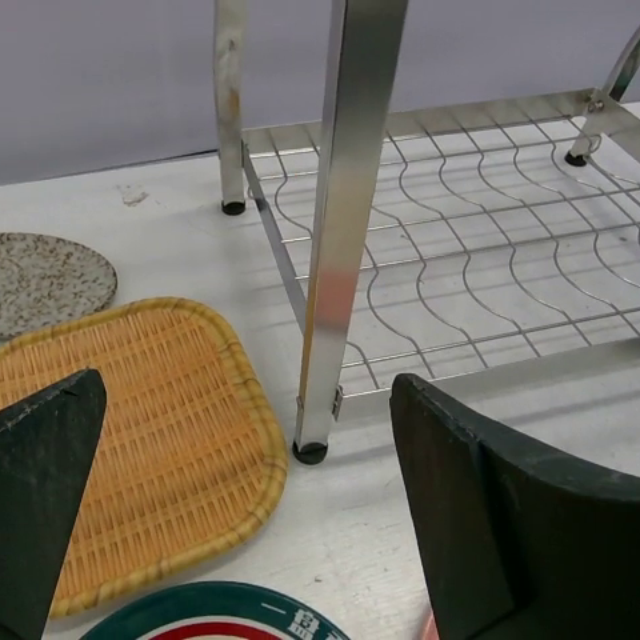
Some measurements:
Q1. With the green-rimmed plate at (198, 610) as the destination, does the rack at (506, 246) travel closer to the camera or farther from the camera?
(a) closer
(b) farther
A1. (a) closer

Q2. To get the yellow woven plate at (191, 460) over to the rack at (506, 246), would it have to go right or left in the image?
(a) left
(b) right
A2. (b) right

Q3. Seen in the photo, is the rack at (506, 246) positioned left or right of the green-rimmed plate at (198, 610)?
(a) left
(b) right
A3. (b) right

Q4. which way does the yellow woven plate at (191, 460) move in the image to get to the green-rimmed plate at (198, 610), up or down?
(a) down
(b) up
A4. (a) down

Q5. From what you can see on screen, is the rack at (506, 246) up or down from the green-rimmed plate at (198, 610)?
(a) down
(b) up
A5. (b) up

